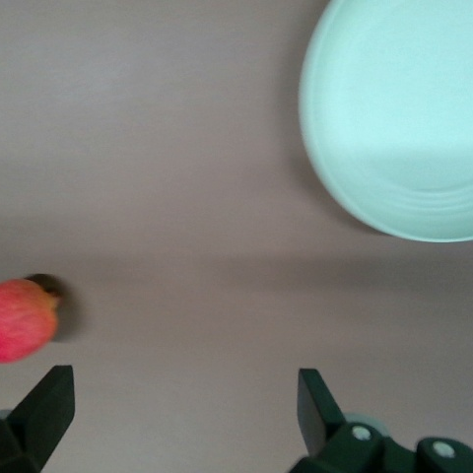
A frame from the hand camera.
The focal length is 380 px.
pomegranate visible: Y
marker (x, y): no marker in this image
the green plate at 418,118 fingertip range: 27 cm
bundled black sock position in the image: not in view
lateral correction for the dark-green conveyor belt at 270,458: dark-green conveyor belt not found
